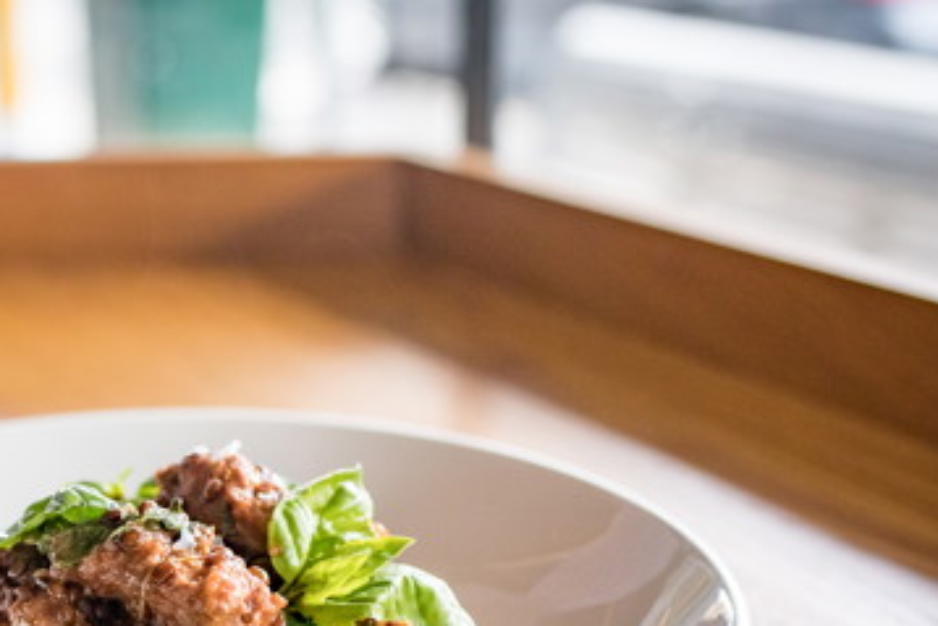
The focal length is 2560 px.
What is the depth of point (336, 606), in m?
0.560
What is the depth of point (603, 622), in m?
0.614
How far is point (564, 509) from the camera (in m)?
0.651
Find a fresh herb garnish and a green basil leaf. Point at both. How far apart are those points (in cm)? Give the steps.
Fresh herb garnish: pixel (355, 567), depth ~ 56.2 cm
Green basil leaf: pixel (404, 608), depth ~ 55.5 cm
Difference across the image ~ 1.4 cm
Depth difference = 56.2 - 55.5 = 0.7 cm
Total distance = sqrt(difference across the image**2 + depth difference**2) = sqrt(1.4**2 + 0.7**2) = 1.6 cm
